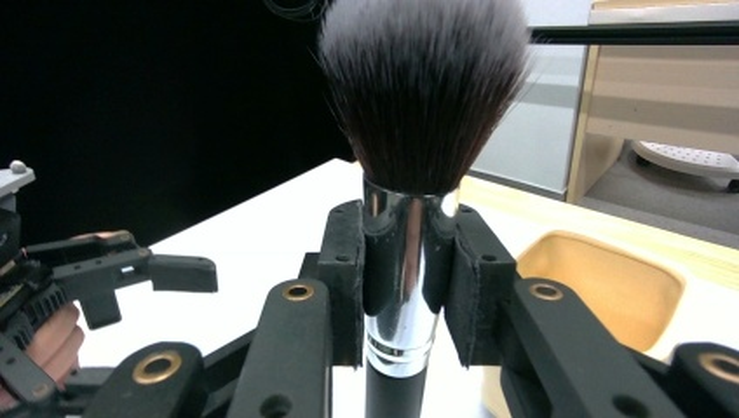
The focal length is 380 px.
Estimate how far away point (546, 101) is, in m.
1.346
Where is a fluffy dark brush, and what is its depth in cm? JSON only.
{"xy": [422, 58], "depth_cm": 6.4}
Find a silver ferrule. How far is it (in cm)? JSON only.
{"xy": [408, 222], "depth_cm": 8.1}
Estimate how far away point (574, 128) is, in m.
1.322
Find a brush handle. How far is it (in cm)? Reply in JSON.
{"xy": [393, 394], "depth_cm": 11.4}
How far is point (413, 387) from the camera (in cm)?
11.5
